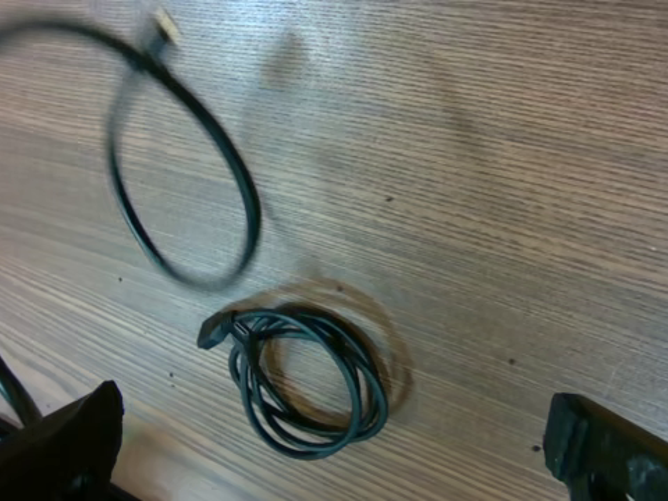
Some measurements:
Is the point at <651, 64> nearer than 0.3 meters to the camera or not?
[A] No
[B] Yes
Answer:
B
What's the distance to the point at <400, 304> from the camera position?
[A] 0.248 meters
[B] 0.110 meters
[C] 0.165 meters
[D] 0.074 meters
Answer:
A
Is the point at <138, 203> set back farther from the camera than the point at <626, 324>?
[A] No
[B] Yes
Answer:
B
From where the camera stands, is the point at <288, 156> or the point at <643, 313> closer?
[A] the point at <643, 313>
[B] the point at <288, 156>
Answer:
A
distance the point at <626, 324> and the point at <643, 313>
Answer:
0.009 meters
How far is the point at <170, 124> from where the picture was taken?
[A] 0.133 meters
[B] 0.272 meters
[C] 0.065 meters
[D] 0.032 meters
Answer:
B
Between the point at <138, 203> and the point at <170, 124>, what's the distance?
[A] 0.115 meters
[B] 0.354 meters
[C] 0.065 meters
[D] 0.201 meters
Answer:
C
